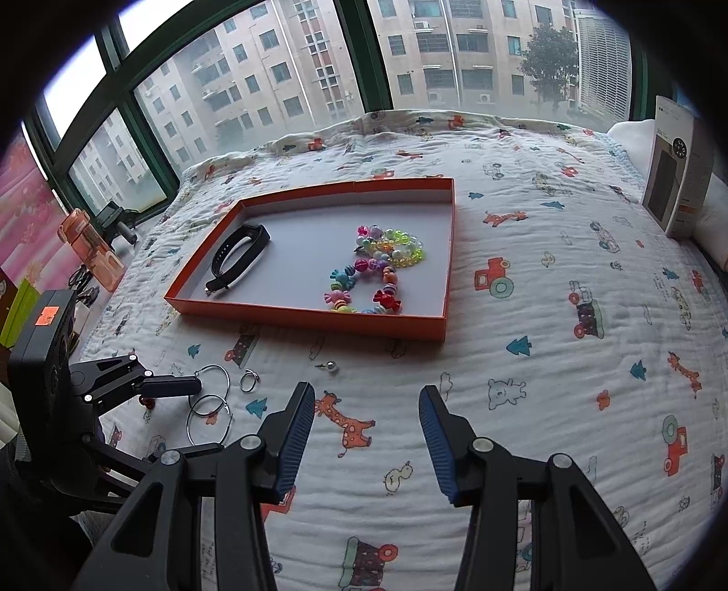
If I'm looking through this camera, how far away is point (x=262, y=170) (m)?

0.478 m

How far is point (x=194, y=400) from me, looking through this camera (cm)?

20.5 cm

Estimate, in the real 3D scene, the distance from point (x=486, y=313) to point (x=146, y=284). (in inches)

19.1 in

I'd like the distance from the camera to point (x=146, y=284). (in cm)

35.9 cm

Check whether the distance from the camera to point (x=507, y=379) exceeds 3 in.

yes

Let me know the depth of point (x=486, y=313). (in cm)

19.6 cm

